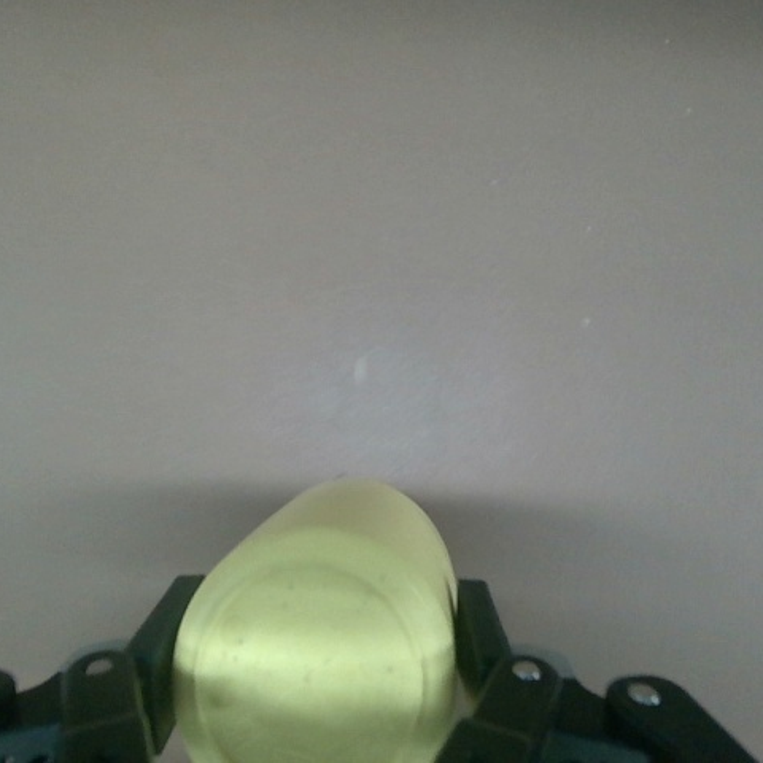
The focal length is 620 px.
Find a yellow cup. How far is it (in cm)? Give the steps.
Location: (313, 650)
Edges: (183, 621), (452, 621)
Span in the image = 452 − 183 = 269 px
Physical span ≈ 5.6 cm
Distance from the camera = focal length × physical span / span in the image = 620 × 5.6 / 269 = 12.9 cm
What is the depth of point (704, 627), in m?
0.236
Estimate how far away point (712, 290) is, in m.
0.253
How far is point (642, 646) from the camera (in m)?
0.236
